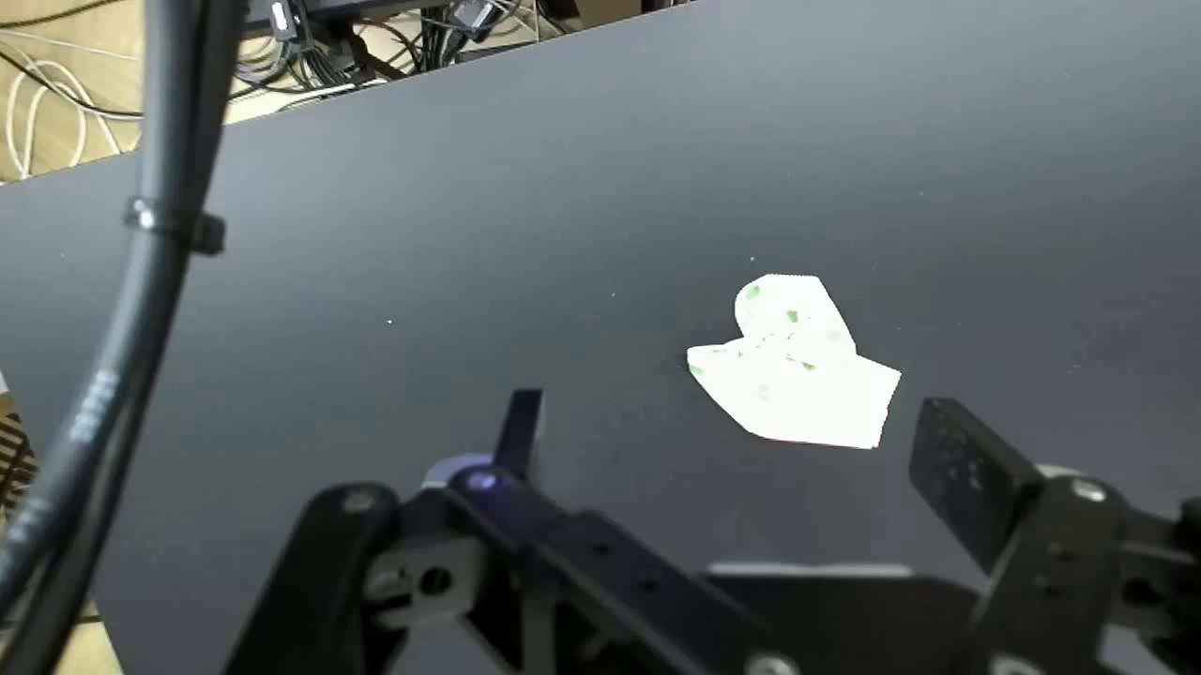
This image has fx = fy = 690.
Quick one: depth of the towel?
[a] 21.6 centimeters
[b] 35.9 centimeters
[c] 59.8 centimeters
[c]
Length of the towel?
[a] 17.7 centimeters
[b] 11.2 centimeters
[a]
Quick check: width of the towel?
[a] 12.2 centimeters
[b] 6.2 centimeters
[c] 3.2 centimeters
[a]
